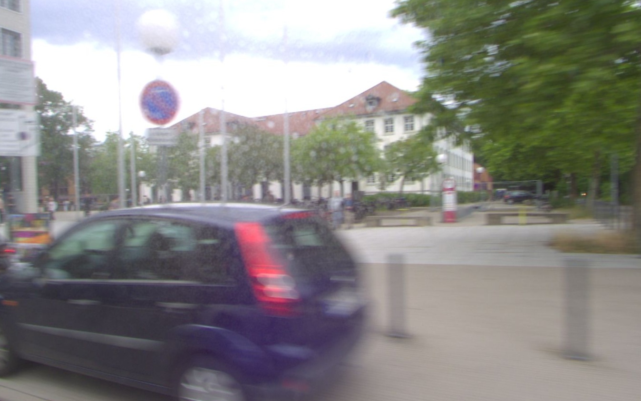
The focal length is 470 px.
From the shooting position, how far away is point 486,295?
6.92m

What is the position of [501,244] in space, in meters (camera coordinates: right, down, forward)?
(4.87, 1.15, 13.17)

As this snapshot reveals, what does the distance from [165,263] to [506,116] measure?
8.06 metres

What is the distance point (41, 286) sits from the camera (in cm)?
354

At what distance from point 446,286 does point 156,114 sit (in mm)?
5117

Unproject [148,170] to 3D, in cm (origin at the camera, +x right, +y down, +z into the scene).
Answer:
(-1298, -219, 3413)

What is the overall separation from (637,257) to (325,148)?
18112 millimetres

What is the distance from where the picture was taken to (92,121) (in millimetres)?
70193

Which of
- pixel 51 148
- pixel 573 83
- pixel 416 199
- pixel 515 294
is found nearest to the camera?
pixel 515 294

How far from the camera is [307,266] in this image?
3016mm

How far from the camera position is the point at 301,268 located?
9.89ft

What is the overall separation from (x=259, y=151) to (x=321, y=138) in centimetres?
583

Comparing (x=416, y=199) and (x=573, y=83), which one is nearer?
(x=573, y=83)

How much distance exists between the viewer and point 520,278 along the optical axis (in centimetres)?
813

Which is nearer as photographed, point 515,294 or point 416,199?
point 515,294

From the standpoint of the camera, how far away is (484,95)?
9.03m

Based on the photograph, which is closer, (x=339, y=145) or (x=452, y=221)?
(x=452, y=221)

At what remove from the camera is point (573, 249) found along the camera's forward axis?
11.3 m

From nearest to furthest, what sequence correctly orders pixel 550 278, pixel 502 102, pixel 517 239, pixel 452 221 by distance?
pixel 550 278 < pixel 502 102 < pixel 517 239 < pixel 452 221

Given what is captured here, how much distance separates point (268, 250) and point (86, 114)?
7832 centimetres

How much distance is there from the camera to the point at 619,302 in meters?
6.28

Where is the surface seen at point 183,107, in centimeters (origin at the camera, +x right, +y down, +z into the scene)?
(-182, -118, 606)

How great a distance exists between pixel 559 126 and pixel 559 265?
1671 centimetres
